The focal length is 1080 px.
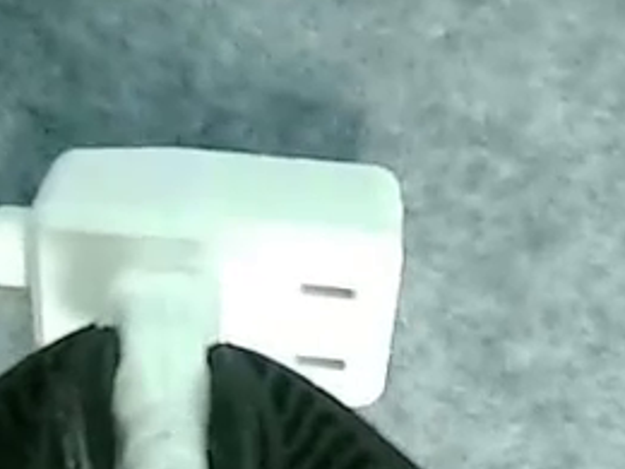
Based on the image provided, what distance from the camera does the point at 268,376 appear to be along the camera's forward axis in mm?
120

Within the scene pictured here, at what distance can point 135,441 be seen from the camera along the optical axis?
11.5cm

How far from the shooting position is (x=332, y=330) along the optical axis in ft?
0.515

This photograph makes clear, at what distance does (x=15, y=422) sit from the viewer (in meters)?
0.107

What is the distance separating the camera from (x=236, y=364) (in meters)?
0.122

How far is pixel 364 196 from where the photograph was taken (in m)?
0.159

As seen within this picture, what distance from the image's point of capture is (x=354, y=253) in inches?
6.07

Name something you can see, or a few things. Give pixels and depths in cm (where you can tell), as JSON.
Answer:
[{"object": "socket block", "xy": [222, 227]}, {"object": "white plug", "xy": [167, 390], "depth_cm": 12.0}]
